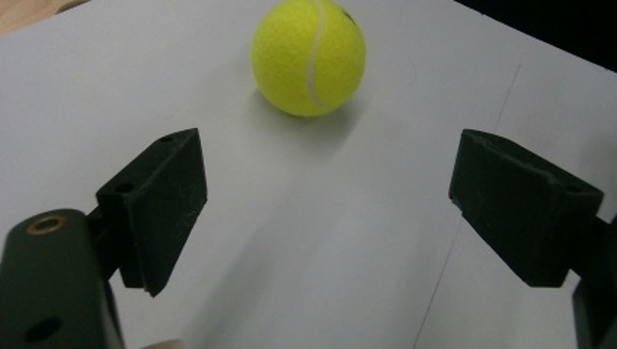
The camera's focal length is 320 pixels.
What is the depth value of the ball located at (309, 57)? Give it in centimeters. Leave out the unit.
15.7
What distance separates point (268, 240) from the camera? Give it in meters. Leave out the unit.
0.157
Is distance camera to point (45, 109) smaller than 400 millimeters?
yep
